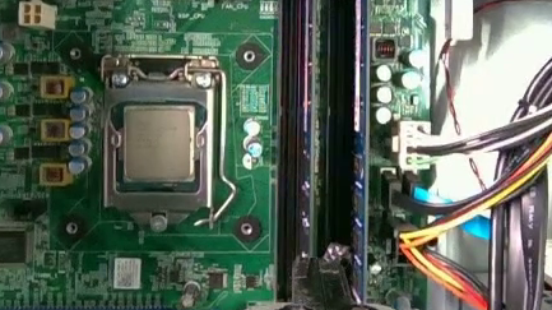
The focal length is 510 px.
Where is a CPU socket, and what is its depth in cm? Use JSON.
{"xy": [166, 125], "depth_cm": 21.3}
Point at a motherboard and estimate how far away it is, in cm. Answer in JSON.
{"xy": [129, 125], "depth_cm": 21.3}
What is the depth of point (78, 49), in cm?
21.8
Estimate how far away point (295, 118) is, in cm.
21.9
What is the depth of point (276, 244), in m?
0.220
